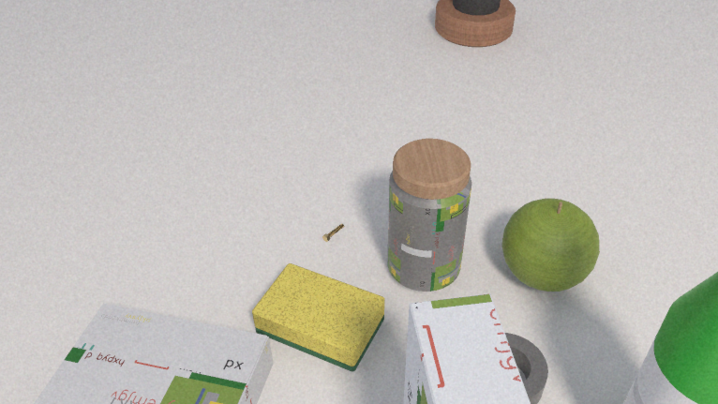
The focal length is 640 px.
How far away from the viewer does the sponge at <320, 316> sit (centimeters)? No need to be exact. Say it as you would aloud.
Forty-seven centimetres.

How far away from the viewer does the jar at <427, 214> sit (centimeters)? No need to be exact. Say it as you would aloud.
Forty-six centimetres.

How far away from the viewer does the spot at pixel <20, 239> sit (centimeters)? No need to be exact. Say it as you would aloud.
Fifty-eight centimetres.

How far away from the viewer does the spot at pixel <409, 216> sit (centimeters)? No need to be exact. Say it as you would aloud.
Forty-seven centimetres.

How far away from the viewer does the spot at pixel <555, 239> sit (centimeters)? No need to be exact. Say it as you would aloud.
Forty-eight centimetres.

